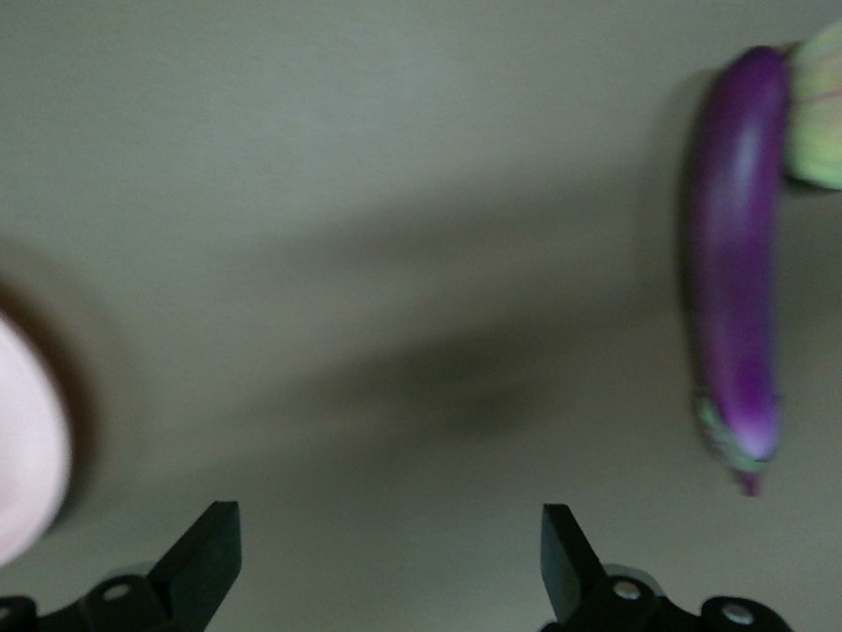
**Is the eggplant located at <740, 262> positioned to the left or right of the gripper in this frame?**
right

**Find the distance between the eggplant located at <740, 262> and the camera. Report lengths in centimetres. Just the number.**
25.0

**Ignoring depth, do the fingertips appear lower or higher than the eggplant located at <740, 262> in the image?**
lower

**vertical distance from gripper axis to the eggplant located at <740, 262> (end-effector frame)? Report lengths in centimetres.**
up by 8.4

